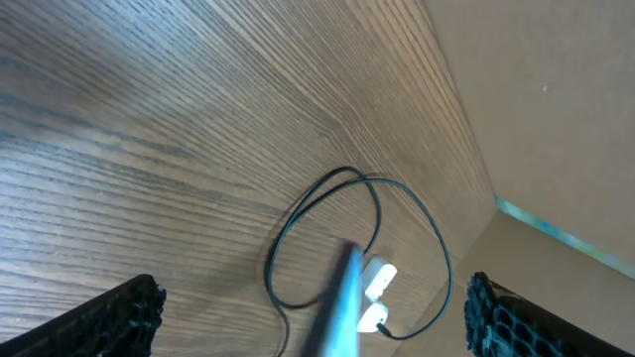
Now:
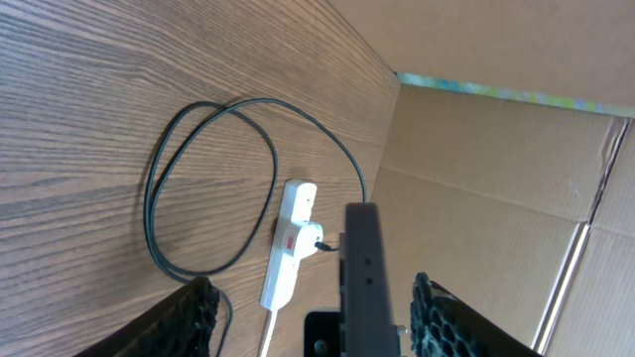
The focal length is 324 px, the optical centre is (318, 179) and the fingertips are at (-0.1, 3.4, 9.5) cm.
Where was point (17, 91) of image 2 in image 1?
[263, 123]
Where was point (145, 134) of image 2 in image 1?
[308, 177]
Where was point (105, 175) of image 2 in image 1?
[272, 196]
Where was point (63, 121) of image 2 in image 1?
[272, 149]
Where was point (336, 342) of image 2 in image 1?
out of view
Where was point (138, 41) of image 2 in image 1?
[338, 112]
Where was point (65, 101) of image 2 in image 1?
[281, 137]
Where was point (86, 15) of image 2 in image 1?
[321, 89]
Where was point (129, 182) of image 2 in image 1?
[280, 207]
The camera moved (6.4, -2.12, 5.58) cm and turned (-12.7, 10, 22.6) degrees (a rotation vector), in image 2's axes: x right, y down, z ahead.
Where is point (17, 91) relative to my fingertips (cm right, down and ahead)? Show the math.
In image 1: (263, 123)
Lens distortion: small
Without the rotation = (263, 123) rotated by (12.7, -10, -22.6) degrees = (164, 82)
Parallax in x = 164 - 17 = 147 px
Pixels from centre = 164 - 318 = -154 px
Depth = (focal length · move right - pixels from centre · move ahead) / parallax = (324 · 6.4 - (-154) · 5.58) / 147 = (2073.6 - (-859.32)) / 147 = 2932.92 / 147 = 20.0 cm
Right of the camera ≈ -18.9 cm
Down from the camera ≈ -5.4 cm
Offset = (right, down, depth) - fingertips = (-18.9, -5.4, 20.0) - (-0.1, 3.4, 9.5) = (-18.8, -8.8, 10.5) cm
If I closed now, would that point be between the fingertips? no
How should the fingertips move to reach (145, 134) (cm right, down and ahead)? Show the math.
In image 1: (308, 177)
Lens distortion: small
Without the rotation = (308, 177) rotated by (12.7, -10, -22.6) degrees = (236, 120)
Parallax in x = 236 - 145 = 91 px
Pixels from centre = 236 - 318 = -82 px
Depth = (focal length · move right - pixels from centre · move ahead) / parallax = (324 · 6.4 - (-82) · 5.58) / 91 = (2073.6 - (-457.56)) / 91 = 2531.16 / 91 = 27.8 cm
Right of the camera ≈ -15.0 cm
Down from the camera ≈ -3.9 cm
Offset = (right, down, depth) - fingertips = (-15.0, -3.9, 27.8) - (-0.1, 3.4, 9.5) = (-14.9, -7.3, 18.3) cm
If I closed now, would that point be between the fingertips? no
